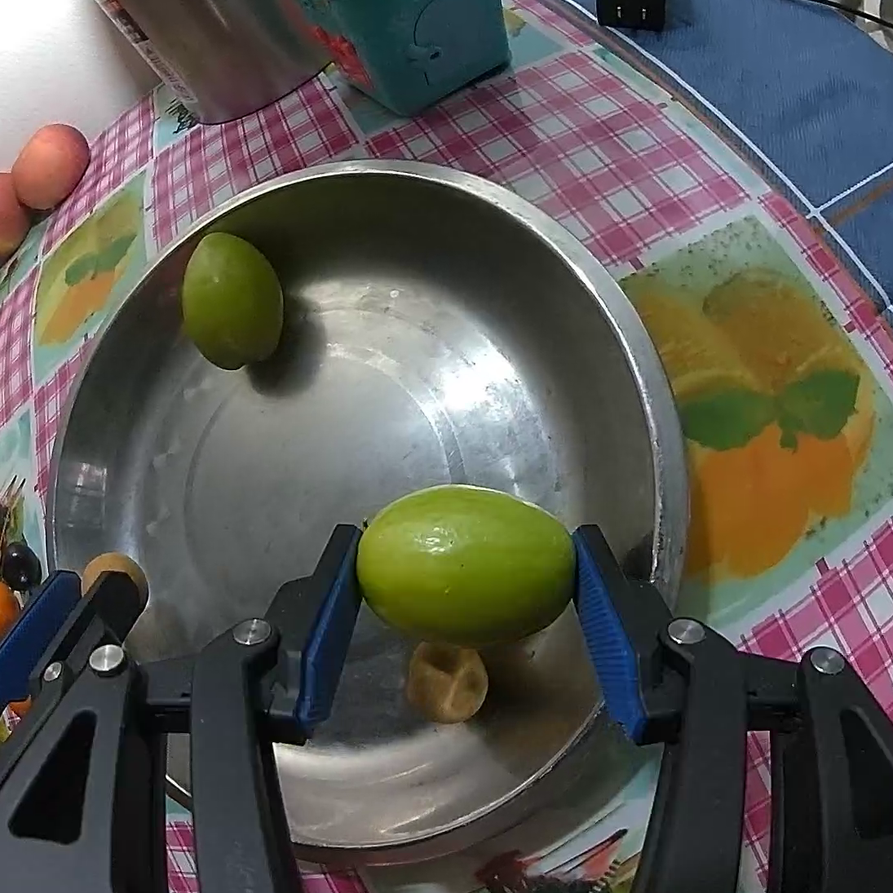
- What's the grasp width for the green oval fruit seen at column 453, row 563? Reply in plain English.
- Looks like 0.048m.
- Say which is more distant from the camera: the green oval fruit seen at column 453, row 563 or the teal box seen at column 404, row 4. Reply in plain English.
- the teal box
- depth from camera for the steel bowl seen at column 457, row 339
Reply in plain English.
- Approximately 0.167m.
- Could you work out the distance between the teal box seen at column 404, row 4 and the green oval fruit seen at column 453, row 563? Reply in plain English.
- It's about 0.200m.
